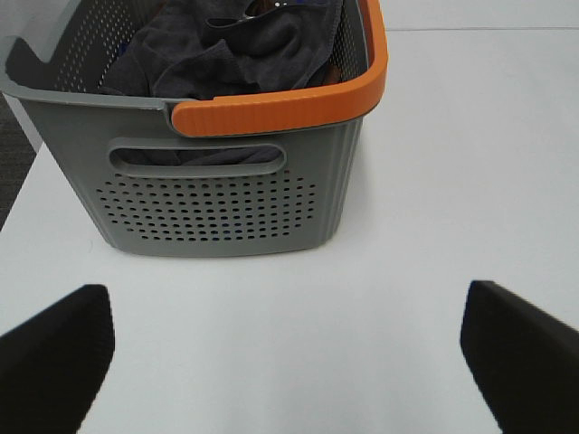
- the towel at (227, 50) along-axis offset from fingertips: 36.7 cm
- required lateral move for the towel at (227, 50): Left
